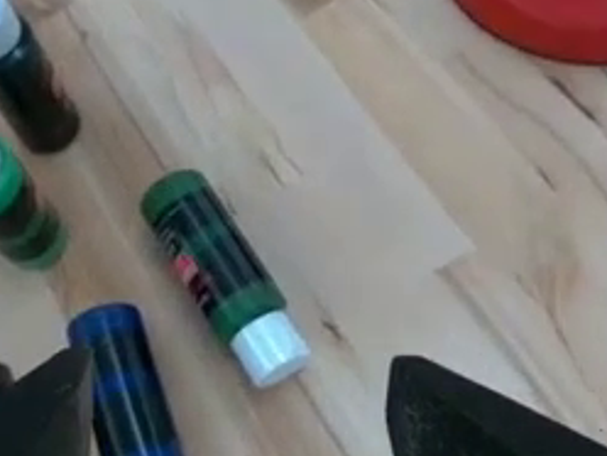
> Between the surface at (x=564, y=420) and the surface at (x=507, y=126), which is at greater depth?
The surface at (x=507, y=126).
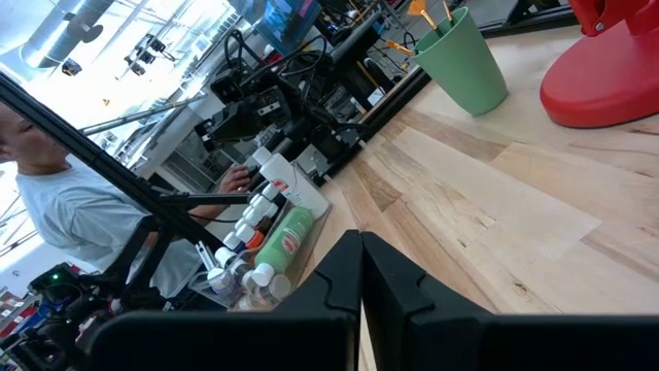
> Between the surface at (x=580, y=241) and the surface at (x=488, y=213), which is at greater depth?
The surface at (x=488, y=213).
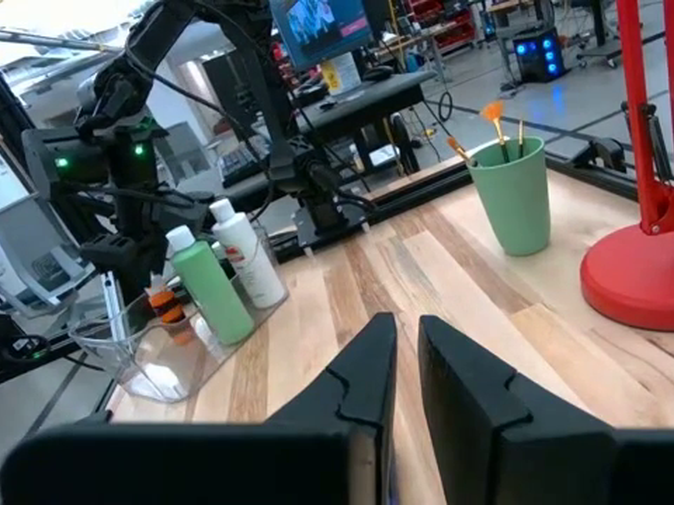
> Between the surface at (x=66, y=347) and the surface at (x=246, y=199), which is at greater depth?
The surface at (x=246, y=199).
